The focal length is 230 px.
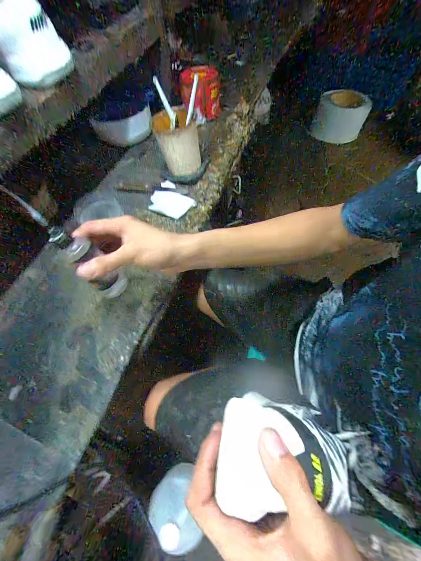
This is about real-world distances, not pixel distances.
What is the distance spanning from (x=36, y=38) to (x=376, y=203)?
50.1 cm

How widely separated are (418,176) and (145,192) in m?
0.46

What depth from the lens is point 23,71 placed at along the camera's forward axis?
0.34 m

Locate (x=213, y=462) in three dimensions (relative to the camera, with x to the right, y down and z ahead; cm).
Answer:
(0.2, 15.1, 19.2)

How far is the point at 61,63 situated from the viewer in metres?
0.35

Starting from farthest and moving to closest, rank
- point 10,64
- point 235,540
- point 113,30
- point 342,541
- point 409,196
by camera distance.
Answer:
point 113,30
point 10,64
point 409,196
point 235,540
point 342,541

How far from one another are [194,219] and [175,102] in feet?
1.24

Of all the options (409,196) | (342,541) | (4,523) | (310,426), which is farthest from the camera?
(4,523)

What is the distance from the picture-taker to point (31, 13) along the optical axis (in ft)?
0.98

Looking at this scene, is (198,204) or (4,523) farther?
(198,204)

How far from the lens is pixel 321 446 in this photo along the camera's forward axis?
0.18 m

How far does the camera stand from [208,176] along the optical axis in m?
0.53

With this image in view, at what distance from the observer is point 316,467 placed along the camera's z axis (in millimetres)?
172

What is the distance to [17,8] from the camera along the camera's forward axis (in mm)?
291

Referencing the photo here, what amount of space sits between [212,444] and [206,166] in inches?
21.23

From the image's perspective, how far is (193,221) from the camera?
0.47 metres

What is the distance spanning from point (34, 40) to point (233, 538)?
59.7 centimetres

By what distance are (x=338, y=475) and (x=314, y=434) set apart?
28 millimetres

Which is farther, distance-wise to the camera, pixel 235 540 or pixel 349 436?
pixel 349 436

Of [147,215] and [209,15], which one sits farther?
[147,215]

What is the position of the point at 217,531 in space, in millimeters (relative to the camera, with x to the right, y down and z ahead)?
(5, 183, 169)

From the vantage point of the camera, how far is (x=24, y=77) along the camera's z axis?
0.35m

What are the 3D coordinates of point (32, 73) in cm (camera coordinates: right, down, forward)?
(-26.7, -31.0, 34.7)
